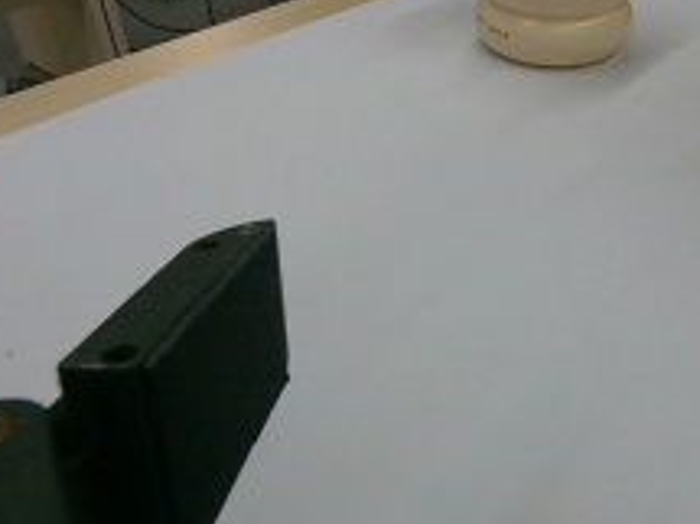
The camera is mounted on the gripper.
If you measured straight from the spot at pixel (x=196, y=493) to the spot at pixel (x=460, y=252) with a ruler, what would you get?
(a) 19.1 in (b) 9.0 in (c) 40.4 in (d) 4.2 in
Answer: b
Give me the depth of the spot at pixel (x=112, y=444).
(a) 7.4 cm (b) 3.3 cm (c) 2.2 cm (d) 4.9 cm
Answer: a
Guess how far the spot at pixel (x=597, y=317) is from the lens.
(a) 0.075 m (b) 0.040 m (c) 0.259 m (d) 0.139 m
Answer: c
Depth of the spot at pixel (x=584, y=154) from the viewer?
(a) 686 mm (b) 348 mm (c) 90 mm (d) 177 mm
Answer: b
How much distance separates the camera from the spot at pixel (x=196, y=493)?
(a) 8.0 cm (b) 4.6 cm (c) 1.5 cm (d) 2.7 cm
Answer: a
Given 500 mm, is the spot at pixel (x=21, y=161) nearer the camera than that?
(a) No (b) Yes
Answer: b
